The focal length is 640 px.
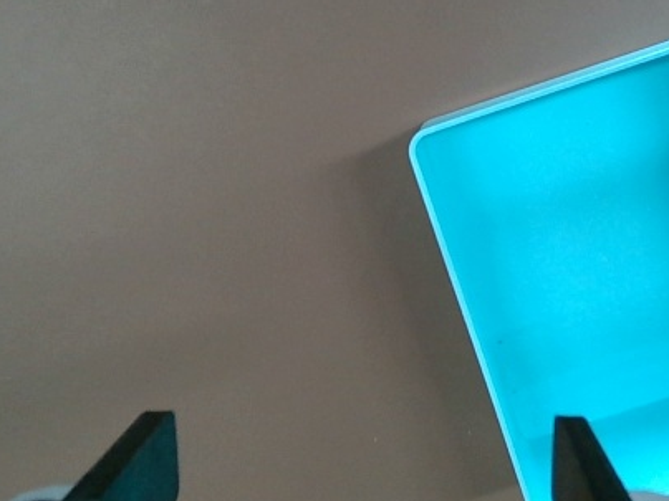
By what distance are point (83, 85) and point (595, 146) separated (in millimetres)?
394

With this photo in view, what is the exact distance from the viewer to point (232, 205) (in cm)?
51.9

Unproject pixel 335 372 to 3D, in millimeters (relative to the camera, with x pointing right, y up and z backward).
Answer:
(2, -104, -560)

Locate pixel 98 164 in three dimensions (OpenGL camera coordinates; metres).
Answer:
(-0.181, 0.068, -0.517)

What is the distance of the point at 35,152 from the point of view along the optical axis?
1.699 feet

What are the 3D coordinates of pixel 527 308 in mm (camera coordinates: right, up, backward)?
(161, -49, -527)

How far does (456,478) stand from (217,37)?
0.43m

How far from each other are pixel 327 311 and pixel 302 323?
23 mm

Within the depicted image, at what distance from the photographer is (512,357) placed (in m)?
0.54

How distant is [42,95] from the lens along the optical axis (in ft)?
1.65

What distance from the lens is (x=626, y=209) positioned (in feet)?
1.61

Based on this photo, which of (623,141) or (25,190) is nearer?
(623,141)

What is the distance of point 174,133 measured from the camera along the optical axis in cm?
50.4

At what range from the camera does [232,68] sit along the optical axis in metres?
0.48

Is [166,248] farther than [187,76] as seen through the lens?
Yes

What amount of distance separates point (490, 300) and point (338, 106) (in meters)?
0.20

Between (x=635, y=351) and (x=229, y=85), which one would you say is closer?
(x=229, y=85)

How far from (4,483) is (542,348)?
1.600ft

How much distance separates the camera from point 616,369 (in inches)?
21.21

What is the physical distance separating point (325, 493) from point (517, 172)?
33.6 centimetres

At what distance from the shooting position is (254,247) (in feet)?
1.73
